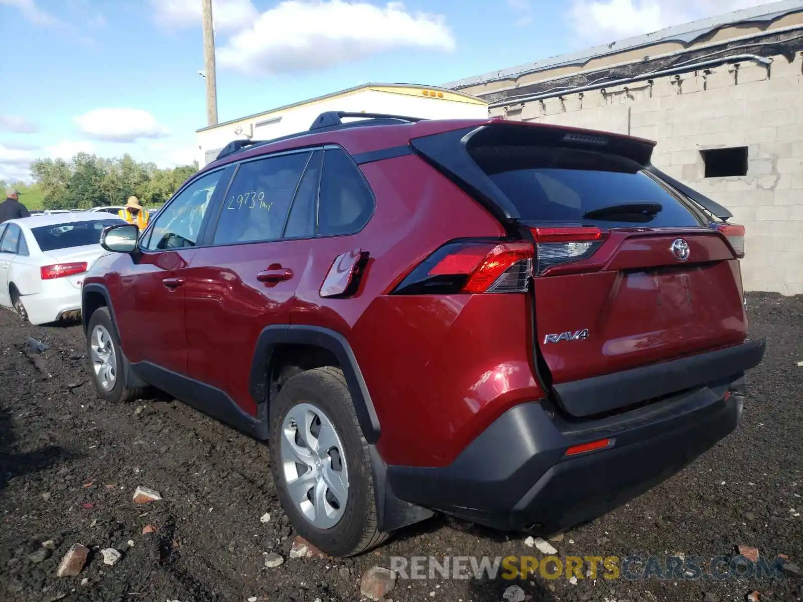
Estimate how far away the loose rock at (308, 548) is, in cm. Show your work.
Edge pixels: (289, 554), (324, 554)
Real size ≈ 16.4 cm
Size in the image = 324 - 289 = 35 px
Focal length ≈ 630 px
Depth = focal length * real size / size in the image = 630 * 16.4 / 35 = 295.2 cm
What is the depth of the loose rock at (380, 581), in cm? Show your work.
Edge pixels: (360, 583), (395, 583)
Real size ≈ 14.7 cm
Size in the image = 395 - 360 = 35 px
Depth = focal length * real size / size in the image = 630 * 14.7 / 35 = 264.6 cm
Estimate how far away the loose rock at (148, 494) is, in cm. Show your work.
Edge pixels: (135, 490), (161, 499)
Real size ≈ 15.6 cm
Size in the image = sqrt((161 - 135)^2 + (499 - 490)^2) = 28 px
Depth = focal length * real size / size in the image = 630 * 15.6 / 28 = 351.0 cm
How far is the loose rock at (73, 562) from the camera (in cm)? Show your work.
Edge pixels: (80, 543), (60, 577)
Real size ≈ 17.4 cm
Size in the image = sqrt((80 - 60)^2 + (577 - 543)^2) = 39 px
Depth = focal length * real size / size in the image = 630 * 17.4 / 39 = 281.1 cm
